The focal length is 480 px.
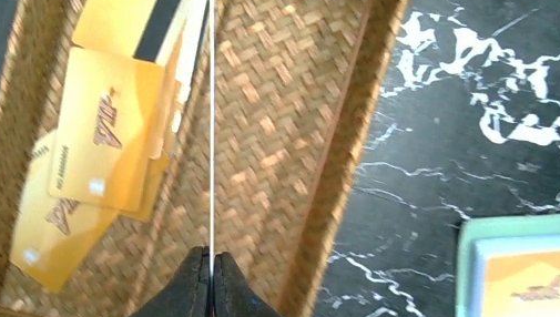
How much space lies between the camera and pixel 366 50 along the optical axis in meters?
0.273

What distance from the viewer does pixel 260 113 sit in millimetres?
288

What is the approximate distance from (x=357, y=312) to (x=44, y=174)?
0.693 ft

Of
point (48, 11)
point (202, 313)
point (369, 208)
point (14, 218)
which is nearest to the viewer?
point (202, 313)

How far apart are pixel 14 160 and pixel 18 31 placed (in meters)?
0.072

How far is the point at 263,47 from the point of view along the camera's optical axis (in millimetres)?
286

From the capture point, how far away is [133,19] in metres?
0.265

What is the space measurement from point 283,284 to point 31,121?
0.175m

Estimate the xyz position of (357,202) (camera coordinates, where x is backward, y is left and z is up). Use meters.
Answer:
(-0.304, -0.047, -0.028)

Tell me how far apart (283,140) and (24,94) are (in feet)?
0.477

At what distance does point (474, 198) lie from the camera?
1.038 feet

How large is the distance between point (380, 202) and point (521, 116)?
3.98 inches

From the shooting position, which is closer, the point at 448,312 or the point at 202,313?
the point at 202,313

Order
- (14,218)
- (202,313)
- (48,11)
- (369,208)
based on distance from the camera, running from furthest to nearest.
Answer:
1. (369,208)
2. (14,218)
3. (48,11)
4. (202,313)

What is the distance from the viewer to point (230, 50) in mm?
283

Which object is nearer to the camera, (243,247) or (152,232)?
(152,232)

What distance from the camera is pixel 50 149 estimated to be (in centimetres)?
26.4

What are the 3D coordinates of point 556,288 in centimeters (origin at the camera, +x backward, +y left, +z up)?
(-31.4, -17.0, -8.2)

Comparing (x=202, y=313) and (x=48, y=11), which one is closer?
(x=202, y=313)

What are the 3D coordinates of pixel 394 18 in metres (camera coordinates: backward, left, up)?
(-0.236, -0.052, 0.064)

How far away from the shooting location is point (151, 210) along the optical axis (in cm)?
27.7

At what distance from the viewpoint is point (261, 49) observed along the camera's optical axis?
0.286 m

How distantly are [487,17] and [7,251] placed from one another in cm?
31.8
